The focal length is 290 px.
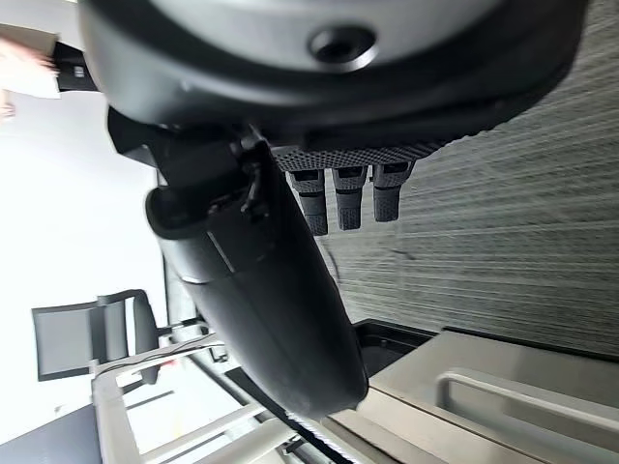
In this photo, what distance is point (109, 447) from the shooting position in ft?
1.94

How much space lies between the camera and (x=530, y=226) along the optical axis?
572 millimetres

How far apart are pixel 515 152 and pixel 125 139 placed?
0.70 m

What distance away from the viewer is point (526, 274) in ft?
1.93

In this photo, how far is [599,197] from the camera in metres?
0.49

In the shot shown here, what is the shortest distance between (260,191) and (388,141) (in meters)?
0.03

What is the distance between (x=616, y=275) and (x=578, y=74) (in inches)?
13.76

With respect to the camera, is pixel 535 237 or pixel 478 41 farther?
pixel 535 237

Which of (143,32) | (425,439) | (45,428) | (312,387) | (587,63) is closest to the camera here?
(143,32)

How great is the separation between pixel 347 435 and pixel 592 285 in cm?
55.1

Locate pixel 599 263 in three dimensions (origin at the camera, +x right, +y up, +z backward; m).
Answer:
(0.503, -0.037, -0.500)

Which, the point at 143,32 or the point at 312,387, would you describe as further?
the point at 312,387

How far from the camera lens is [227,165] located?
0.06 meters

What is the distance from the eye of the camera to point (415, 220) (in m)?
0.77

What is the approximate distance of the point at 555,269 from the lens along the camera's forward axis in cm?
55.0

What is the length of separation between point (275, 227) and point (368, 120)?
0.095 ft

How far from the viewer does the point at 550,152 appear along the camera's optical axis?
535mm

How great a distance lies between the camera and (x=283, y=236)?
6.7cm

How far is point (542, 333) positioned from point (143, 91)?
75.2 cm

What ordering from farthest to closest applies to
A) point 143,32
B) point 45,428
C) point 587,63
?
point 45,428
point 587,63
point 143,32

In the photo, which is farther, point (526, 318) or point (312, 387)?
point (526, 318)

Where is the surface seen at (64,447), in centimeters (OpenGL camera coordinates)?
(-61.8, -51.8, -72.2)

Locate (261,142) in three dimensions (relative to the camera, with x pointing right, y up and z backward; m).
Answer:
(-0.010, 0.021, -0.062)
